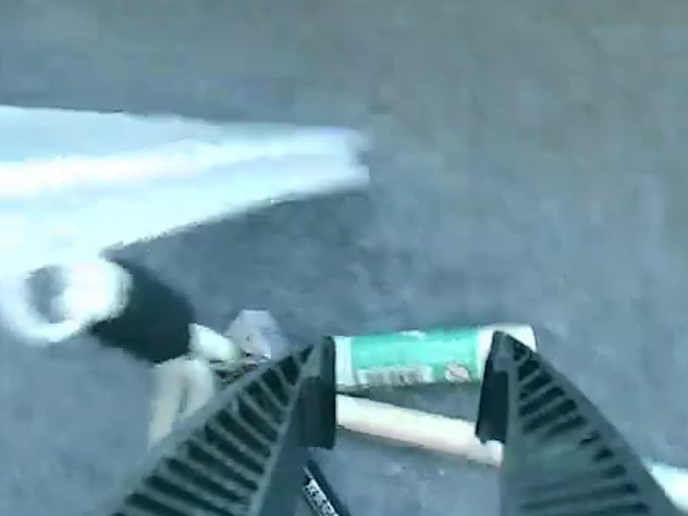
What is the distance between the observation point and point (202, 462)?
0.100 meters

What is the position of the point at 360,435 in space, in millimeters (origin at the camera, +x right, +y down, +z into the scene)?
(7, 71, 282)

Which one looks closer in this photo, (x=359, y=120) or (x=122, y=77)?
(x=359, y=120)

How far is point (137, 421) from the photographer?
0.305 meters

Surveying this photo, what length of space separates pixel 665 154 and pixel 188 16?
0.888 feet

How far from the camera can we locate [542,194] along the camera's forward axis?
0.310 meters

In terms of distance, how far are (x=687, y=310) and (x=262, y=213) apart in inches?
7.56

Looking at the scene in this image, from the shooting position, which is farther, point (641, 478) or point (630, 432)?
point (630, 432)

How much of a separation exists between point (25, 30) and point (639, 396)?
390 millimetres

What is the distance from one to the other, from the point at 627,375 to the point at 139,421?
20.2cm

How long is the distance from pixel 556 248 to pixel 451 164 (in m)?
0.065

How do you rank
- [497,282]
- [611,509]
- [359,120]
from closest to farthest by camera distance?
1. [611,509]
2. [497,282]
3. [359,120]

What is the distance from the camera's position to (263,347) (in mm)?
288

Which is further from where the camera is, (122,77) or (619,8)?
(122,77)

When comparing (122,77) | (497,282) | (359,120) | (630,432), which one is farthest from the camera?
(122,77)

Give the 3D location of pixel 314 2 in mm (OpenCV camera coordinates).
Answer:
(-17, -144, 388)

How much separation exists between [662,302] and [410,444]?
0.117 meters

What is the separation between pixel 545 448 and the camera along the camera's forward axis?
9.9cm

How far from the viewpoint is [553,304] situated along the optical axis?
287 millimetres

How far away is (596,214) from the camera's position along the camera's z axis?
0.985 feet

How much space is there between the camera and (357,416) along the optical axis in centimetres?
27.5

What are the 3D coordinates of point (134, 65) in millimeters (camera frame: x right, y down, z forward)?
(-117, -108, 392)

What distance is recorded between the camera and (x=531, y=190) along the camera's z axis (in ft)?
1.022
